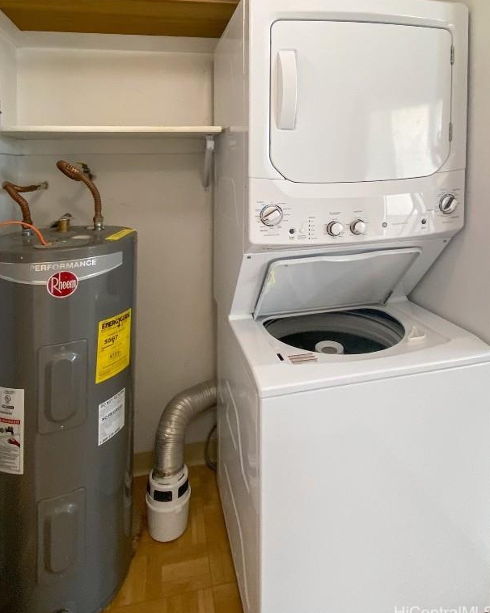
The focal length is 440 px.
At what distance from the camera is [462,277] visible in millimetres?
1282

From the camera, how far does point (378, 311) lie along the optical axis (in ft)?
4.88

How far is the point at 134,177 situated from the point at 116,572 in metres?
1.34

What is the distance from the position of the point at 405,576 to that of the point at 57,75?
1900 millimetres

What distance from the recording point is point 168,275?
5.70 feet

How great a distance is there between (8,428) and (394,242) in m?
1.12

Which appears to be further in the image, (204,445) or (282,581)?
(204,445)

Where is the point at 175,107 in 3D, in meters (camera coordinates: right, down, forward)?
(-0.26, -0.73, 1.61)

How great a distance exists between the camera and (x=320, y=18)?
1.05 meters

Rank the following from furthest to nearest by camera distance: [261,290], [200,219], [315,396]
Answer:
[200,219], [261,290], [315,396]

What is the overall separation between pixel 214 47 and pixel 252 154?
790mm

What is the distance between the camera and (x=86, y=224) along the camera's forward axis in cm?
161

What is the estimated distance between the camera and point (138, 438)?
185 cm

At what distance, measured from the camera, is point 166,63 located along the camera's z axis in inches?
62.5

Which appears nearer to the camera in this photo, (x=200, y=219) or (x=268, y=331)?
(x=268, y=331)

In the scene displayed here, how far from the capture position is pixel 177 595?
54.7 inches

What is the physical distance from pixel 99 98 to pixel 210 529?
5.30 feet

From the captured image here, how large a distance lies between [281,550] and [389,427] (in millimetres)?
396

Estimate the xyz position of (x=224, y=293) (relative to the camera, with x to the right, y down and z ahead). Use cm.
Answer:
(-7, -4, 146)

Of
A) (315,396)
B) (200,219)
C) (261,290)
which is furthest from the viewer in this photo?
(200,219)

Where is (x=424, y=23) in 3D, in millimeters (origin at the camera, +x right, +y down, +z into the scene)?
(459, -724, 1129)

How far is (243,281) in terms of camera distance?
1.25 meters

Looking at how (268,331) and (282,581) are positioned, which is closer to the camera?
(282,581)
